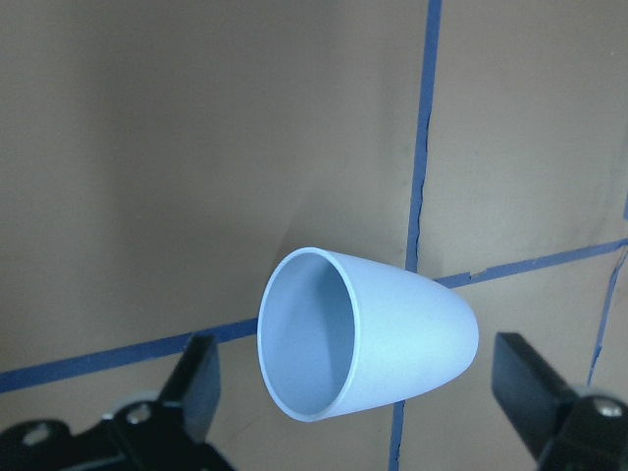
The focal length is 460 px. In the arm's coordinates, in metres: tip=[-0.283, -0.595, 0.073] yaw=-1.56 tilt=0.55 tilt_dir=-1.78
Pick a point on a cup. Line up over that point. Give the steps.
Cup: at (393, 343)
Spot straight below the gripper: (275, 279)
Gap right in the picture ≈ 0.025 m
Gap up in the picture ≈ -0.012 m
Picture right, in the arm's axes = (cos(yaw), sin(yaw)) = (cos(-1.56), sin(-1.56)) = (0.011, -1.000)
Picture up, in the arm's axes = (-sin(yaw), cos(yaw)) = (1.000, 0.011)
Move = gap right * picture right + gap up * picture up = 0.025 * (0.011, -1.000) + (-0.012) * (1.000, 0.011) = (-0.012, -0.025) m
Goal = tip + move = (-0.283, -0.595) + (-0.012, -0.025) = (-0.295, -0.620) m
Length of the move = sqrt((-0.012)^2 + (-0.025)^2) = 0.028 m
Already lined up (within 0.02 m)? 0.028 >= 0.02, so no
